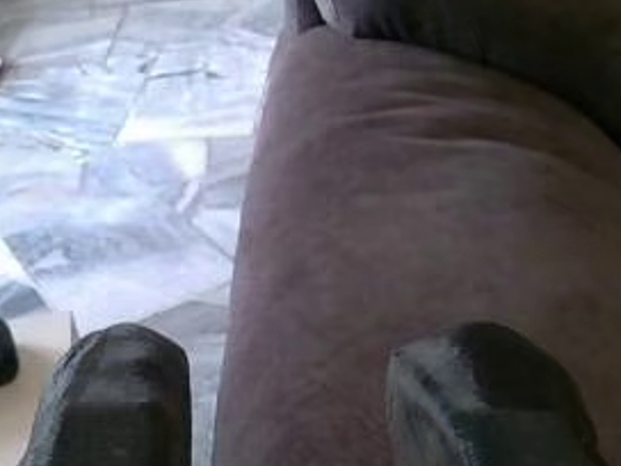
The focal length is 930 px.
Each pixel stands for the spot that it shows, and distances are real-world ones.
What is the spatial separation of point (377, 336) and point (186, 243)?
114.6 cm

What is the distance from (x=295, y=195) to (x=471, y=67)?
0.645 ft

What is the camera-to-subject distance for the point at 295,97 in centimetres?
63.0

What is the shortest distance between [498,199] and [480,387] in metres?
0.394

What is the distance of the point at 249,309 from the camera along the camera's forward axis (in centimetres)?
42.8

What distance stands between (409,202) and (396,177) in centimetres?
3.0

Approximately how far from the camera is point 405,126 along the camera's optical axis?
547 mm

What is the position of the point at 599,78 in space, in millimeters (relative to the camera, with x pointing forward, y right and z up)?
(635, 188, 100)

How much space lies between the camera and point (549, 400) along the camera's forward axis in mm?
82

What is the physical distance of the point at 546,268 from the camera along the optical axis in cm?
40.7

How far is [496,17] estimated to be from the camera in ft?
2.070

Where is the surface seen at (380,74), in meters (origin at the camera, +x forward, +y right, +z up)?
(0.615, 0.043, 0.103)

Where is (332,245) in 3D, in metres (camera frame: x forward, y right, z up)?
(0.439, 0.009, -0.006)

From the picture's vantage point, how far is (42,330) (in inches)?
30.07

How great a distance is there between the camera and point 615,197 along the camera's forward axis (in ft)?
1.718

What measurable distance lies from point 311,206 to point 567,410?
403mm

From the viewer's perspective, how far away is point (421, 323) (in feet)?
1.207
